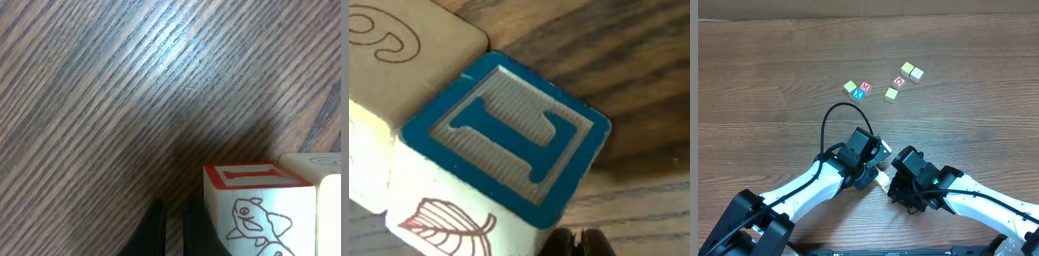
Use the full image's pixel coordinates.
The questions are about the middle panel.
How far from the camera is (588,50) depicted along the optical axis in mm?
87

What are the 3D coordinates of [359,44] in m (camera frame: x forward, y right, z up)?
(0.088, -0.029, 0.015)

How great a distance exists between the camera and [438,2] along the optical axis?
98 millimetres

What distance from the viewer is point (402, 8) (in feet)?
0.31

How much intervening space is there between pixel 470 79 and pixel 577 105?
2.2cm

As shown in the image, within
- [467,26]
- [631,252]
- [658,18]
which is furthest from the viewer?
[631,252]

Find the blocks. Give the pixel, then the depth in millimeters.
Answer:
(362, 97), 81 millimeters

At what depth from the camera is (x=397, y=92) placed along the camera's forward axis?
84mm

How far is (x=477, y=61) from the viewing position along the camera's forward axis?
0.310 feet

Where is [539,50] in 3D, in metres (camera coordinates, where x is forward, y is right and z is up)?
(0.092, 0.004, 0.015)

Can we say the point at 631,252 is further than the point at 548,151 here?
Yes

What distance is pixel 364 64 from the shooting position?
8.5cm

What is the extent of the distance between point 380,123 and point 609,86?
4.2 cm

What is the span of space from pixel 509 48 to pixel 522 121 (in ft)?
0.06

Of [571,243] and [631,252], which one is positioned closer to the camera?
[571,243]

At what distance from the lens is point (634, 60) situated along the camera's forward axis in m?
0.08

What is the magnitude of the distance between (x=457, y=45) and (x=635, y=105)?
37 mm

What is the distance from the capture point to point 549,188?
8.2 centimetres
